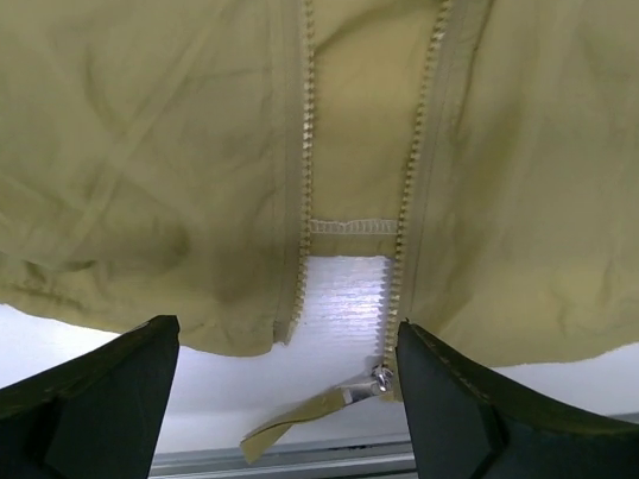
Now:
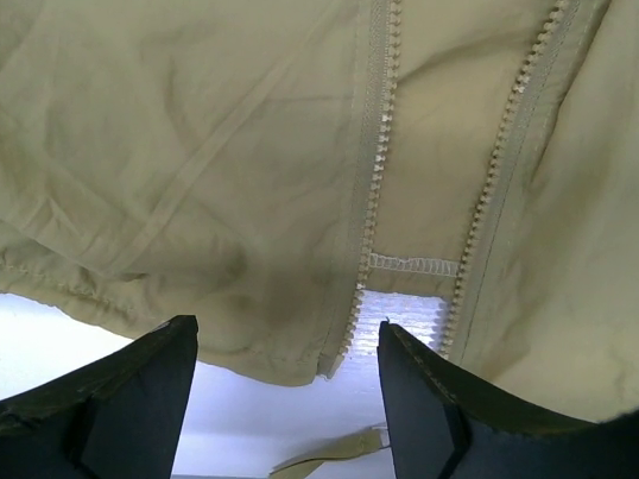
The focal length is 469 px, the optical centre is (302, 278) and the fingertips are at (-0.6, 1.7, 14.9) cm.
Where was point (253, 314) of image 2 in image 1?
[203, 291]
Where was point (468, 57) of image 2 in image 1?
[382, 19]
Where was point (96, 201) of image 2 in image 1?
[30, 194]
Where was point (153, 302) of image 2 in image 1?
[105, 289]
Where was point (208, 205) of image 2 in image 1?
[143, 187]
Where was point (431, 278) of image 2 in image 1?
[372, 238]
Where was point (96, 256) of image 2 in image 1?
[37, 248]
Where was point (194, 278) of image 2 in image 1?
[140, 261]
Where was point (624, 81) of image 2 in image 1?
[528, 27]
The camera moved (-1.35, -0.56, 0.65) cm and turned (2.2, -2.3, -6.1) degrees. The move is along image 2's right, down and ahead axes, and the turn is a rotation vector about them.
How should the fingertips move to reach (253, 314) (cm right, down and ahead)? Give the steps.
Match in image 1: (203, 291)
Lens distortion: small
With the camera's turn undone = (203, 291) rotated by (-2.2, 2.3, 6.1) degrees = (221, 299)
Shift in x = 221 − 253 = -32 px
Pixels from centre = 221 − 302 = -81 px
Depth = (focal length × move right − pixels from centre × move ahead) / shift = (469 × (-1.35) − (-81) × 0.65) / (-32) = (-633.15 − (-52.65)) / (-32) = -580.5 / (-32) = 18.1 cm
Right of the camera = (x − centre x) × depth / focal length = (253 − 302) × 18.1 / 469 = -1.9 cm
Down from the camera = (y − centre y) × depth / focal length = (314 − 278) × 18.1 / 469 = 1.4 cm
Offset = (right, down, depth) − fingertips = (-1.9, 1.4, 18.1) − (-0.6, 1.7, 14.9) = (-1.3, -0.3, 3.2) cm
Between the fingers? no
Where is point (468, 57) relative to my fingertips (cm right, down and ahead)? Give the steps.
Match in image 1: (382, 19)
Lens distortion: small
With the camera's turn undone = (382, 19) rotated by (-2.2, 2.3, 6.1) degrees = (426, 51)
Shift in x = 426 − 468 = -42 px
Pixels from centre = 426 − 302 = 124 px
Depth = (focal length × move right − pixels from centre × move ahead) / shift = (469 × (-1.35) − 124 × 0.65) / (-42) = (-633.15 − 80.6) / (-42) = -713.75 / (-42) = 17.0 cm
Right of the camera = (x − centre x) × depth / focal length = (468 − 302) × 17.0 / 469 = 6.0 cm
Down from the camera = (y − centre y) × depth / focal length = (57 − 278) × 17.0 / 469 = -8.0 cm
Offset = (right, down, depth) − fingertips = (6.0, -8.0, 17.0) − (-0.6, 1.7, 14.9) = (6.6, -9.7, 2.1) cm
Between the fingers? no
